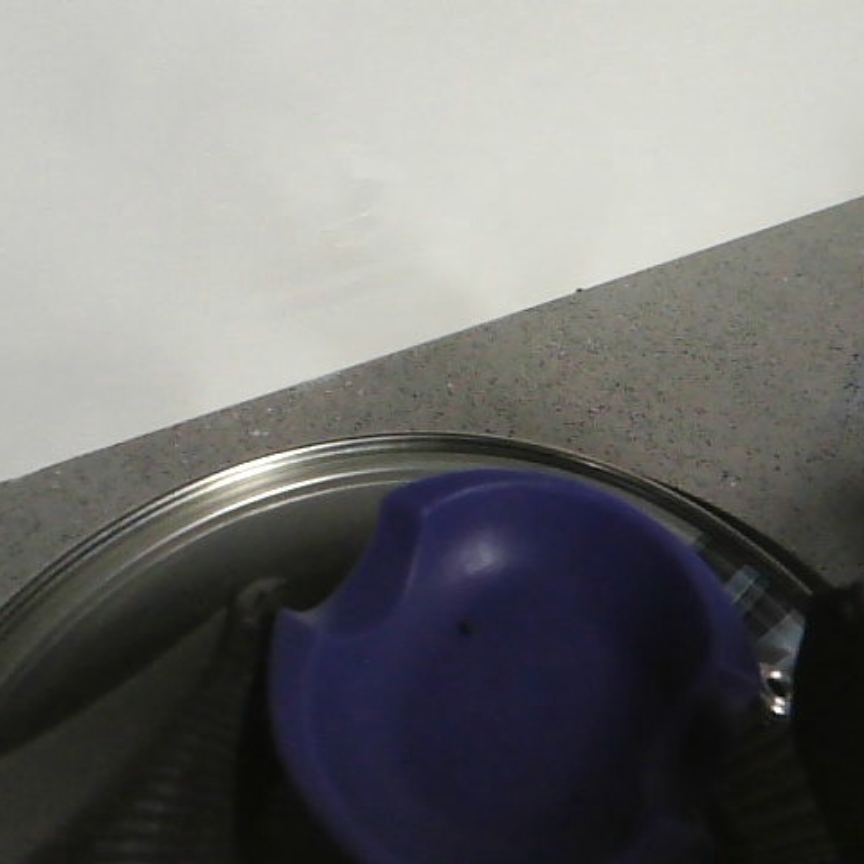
[request] in gripper frame, up/down to the blue bowl located at <517, 688>?
[reply] down by 0.3 cm
[request] I need to line up with the blue bowl located at <517, 688>. How far sideways?
[reply] left by 0.5 cm
